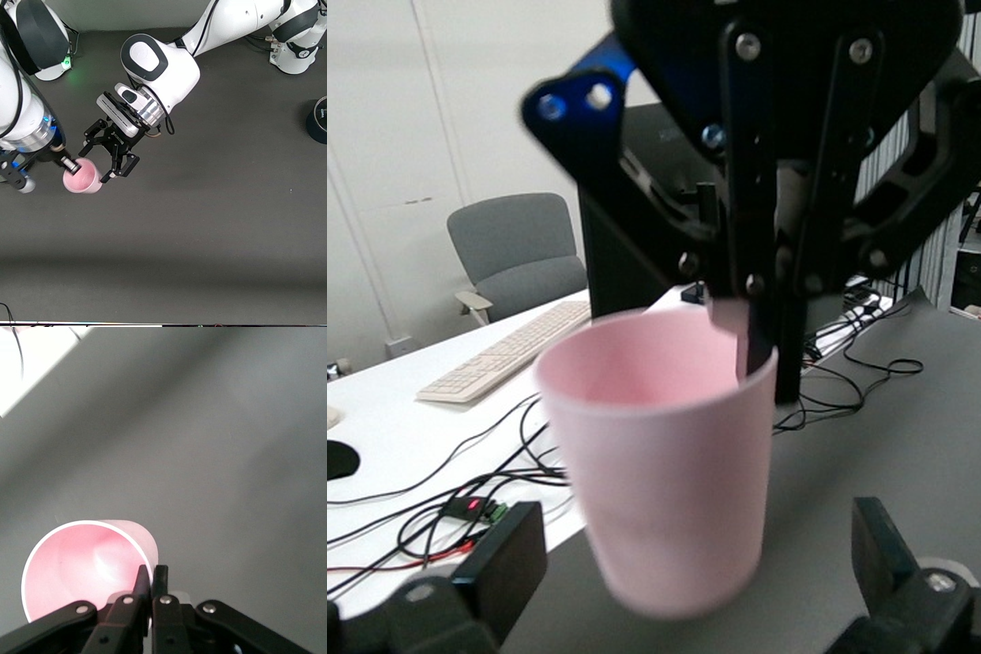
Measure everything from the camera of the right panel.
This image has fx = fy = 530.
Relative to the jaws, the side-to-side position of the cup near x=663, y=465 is 0.011 m left.
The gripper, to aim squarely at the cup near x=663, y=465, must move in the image up.
